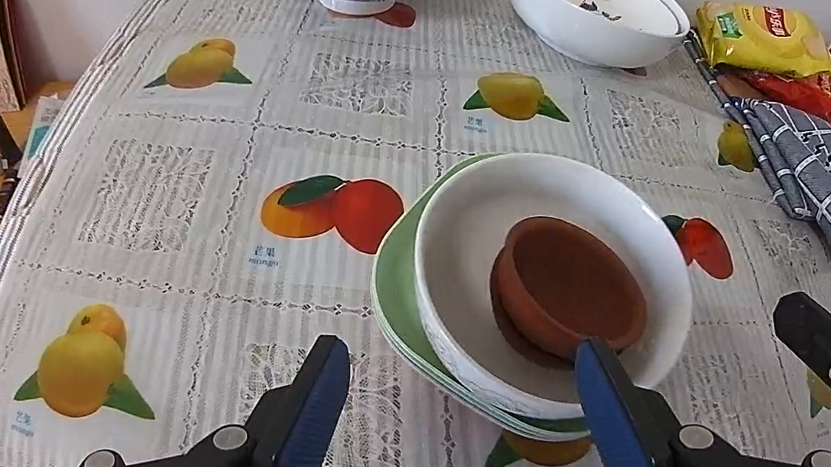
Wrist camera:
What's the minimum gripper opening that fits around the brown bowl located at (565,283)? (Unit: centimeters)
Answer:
It's about 6.7 centimeters across.
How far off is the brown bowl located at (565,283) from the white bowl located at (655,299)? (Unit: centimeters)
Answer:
Looks like 4.5 centimeters.
